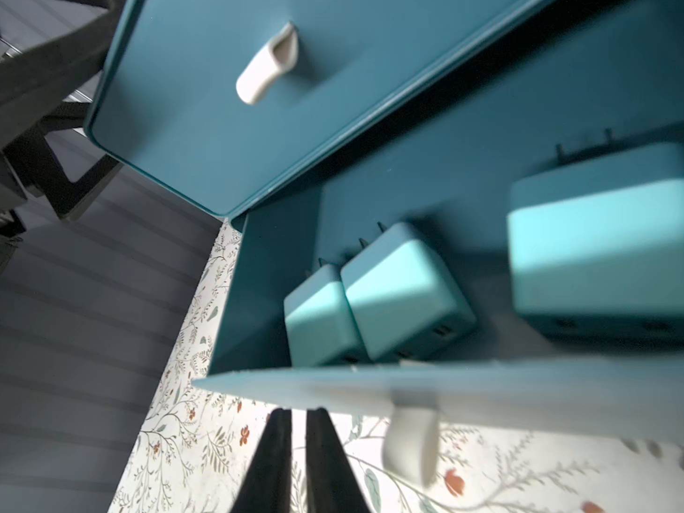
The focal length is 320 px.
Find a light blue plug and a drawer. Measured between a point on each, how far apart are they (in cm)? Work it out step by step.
Light blue plug: at (410, 307), depth ≈ 10.9 cm
Drawer: at (388, 27), depth ≈ 8.6 cm
Gap across the image ≈ 7.7 cm
Depth gap = 10.9 − 8.6 = 2.3 cm
Straight-line distance = √(gap across the image² + depth gap²) = √(7.7² + 2.3²) = 8.0 cm
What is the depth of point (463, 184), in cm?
12.4
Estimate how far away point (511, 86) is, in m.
0.118
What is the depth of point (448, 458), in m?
0.180
